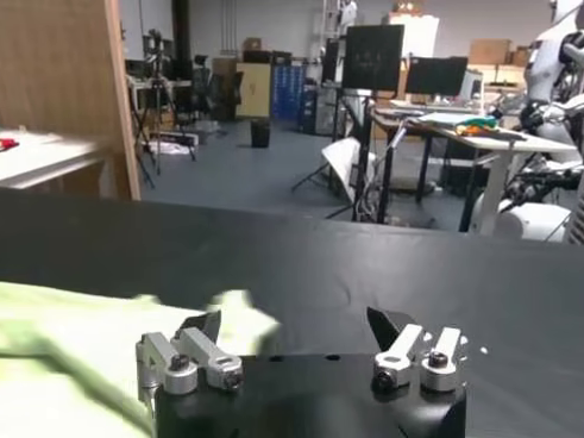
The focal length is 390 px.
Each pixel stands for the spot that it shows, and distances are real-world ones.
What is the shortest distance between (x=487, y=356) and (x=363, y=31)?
204.9cm

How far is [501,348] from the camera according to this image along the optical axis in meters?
0.35

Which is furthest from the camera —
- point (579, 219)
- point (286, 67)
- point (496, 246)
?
point (286, 67)

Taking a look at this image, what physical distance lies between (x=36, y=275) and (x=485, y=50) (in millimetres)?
7027

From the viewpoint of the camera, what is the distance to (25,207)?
0.61 meters

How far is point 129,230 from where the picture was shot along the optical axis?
54.6 cm

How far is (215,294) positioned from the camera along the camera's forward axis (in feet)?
1.34

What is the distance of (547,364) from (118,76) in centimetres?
108.4

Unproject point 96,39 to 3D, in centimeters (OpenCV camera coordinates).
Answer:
(-69.7, -63.8, 137.4)

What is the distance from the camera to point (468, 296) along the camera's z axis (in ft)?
1.40

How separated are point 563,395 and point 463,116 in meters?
1.66

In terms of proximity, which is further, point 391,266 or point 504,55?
point 504,55

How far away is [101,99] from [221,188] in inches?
79.06

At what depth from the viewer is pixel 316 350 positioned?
33.5cm

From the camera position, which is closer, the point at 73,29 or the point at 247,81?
the point at 73,29

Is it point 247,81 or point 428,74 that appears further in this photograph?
point 247,81

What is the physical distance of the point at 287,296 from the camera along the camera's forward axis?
1.345 ft

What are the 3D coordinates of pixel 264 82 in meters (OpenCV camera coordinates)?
(-0.512, -2.510, 7.261)

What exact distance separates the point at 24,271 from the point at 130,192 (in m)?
0.75

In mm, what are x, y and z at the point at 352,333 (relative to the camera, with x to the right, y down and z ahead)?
(55, 105, 358)

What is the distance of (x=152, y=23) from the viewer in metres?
6.43

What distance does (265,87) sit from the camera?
729.1cm

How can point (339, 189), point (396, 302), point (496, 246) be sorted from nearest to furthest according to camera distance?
point (396, 302)
point (496, 246)
point (339, 189)
